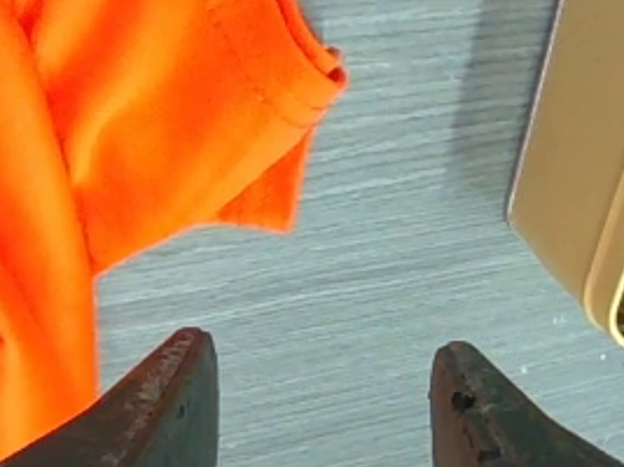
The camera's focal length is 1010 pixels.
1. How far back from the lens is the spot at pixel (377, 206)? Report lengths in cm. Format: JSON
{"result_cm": 29.6}
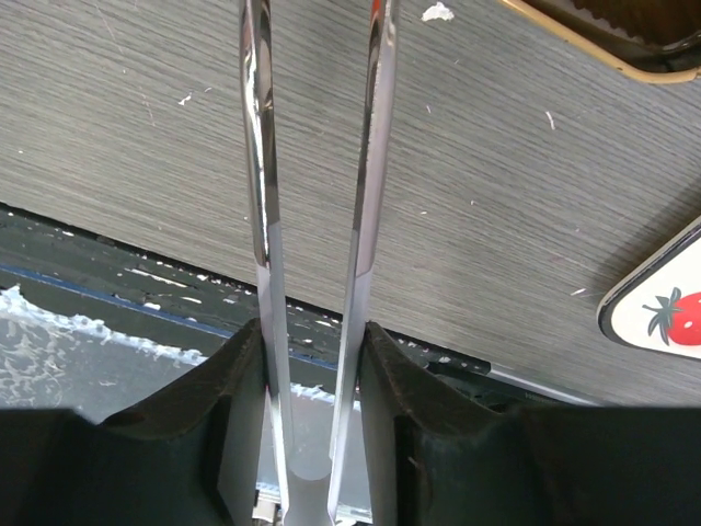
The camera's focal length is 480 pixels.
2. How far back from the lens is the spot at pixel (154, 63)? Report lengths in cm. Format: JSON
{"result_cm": 18.4}
